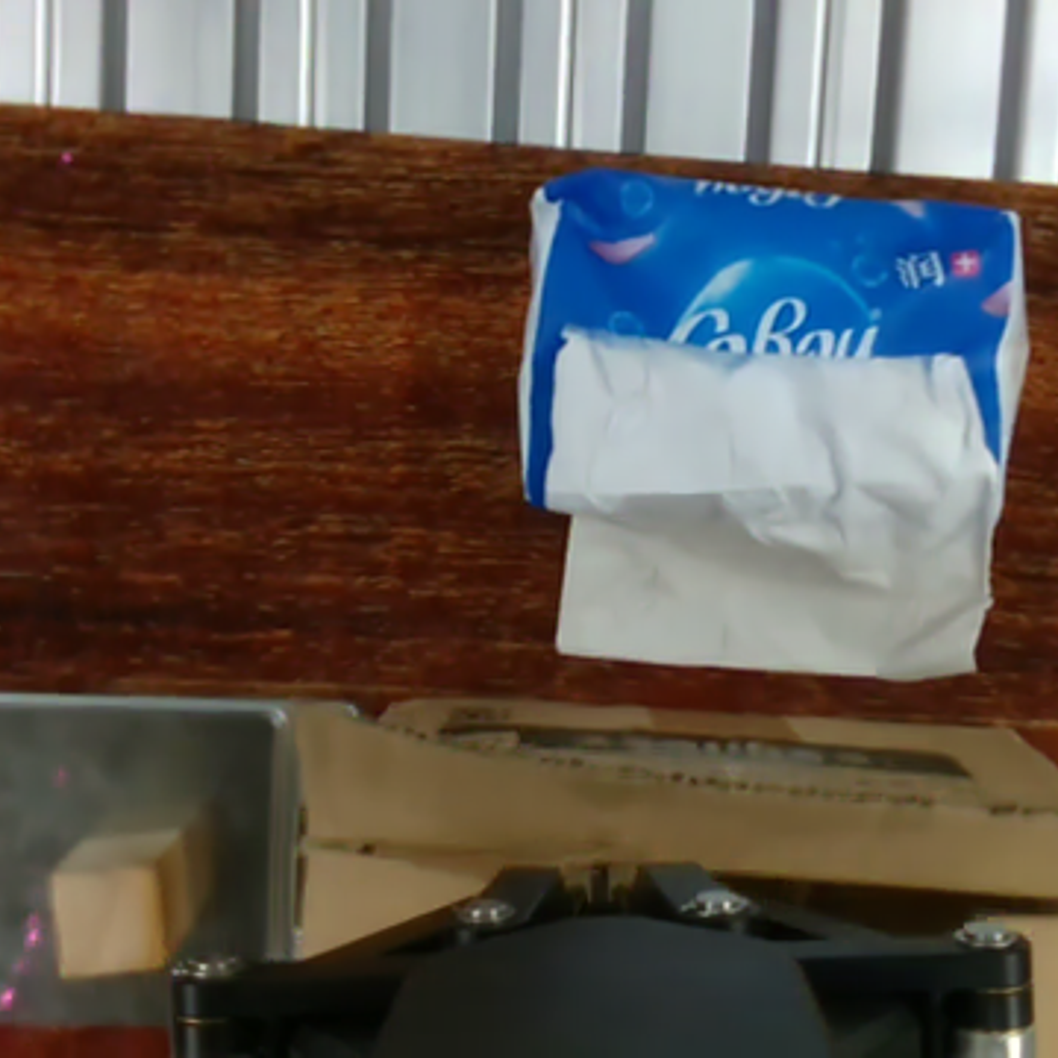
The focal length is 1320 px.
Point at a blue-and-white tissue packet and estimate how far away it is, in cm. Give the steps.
Pixel: (780, 348)
Edges: (521, 408), (1008, 443)
Span in pixels = √((1008 − 521)² + (443 − 408)²) = 488 px
Physical span ≈ 14.2 cm
Distance from the camera = focal length × physical span / span in pixels = 1320 × 14.2 / 488 = 38.4 cm
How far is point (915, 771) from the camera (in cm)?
39.3
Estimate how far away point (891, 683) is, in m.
0.445
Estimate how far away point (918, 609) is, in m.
0.427
